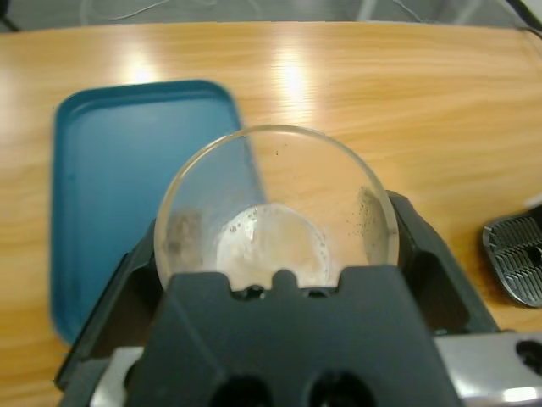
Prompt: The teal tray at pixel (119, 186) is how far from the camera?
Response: 22.3 centimetres

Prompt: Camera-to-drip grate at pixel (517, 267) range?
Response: 22.1 centimetres

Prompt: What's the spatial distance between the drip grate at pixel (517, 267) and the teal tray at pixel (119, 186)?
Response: 36.2 centimetres

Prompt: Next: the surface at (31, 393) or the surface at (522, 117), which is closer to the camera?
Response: The surface at (31, 393)

